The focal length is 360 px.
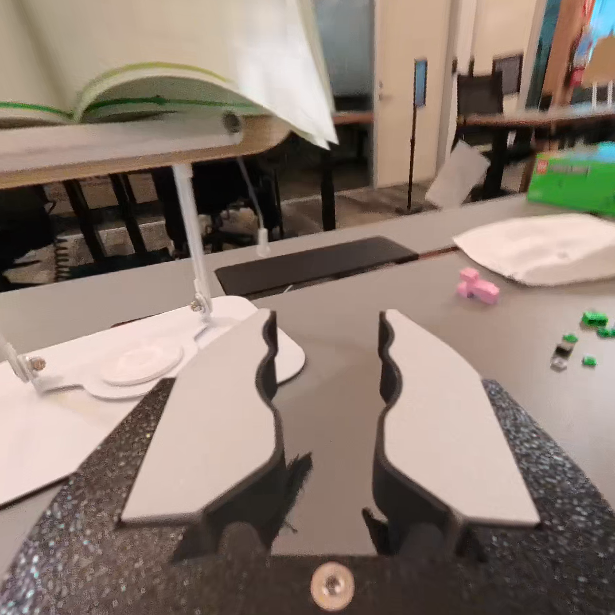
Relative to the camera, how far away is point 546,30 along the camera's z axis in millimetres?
4372

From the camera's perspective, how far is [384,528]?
0.163 meters

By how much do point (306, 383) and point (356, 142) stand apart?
14.149 ft

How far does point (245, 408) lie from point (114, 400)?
21.9cm

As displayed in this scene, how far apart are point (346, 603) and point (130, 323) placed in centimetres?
35.8

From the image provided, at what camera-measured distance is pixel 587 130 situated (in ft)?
7.413

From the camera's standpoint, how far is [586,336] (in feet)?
0.933

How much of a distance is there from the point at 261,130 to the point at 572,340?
29.2 cm

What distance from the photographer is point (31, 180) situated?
0.208 metres

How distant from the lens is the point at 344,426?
222 mm

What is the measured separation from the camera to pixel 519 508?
0.058 metres

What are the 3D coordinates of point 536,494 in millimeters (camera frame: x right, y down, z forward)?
(42, 35, 60)

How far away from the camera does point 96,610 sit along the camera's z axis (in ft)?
0.158

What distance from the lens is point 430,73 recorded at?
407.0 cm

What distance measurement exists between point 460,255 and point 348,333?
23.2cm

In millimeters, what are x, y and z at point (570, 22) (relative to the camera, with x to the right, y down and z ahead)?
(2086, -2207, 2894)

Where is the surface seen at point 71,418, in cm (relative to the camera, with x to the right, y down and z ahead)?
(-15.8, 7.8, 24.6)

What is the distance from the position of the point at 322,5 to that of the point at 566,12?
200.3cm
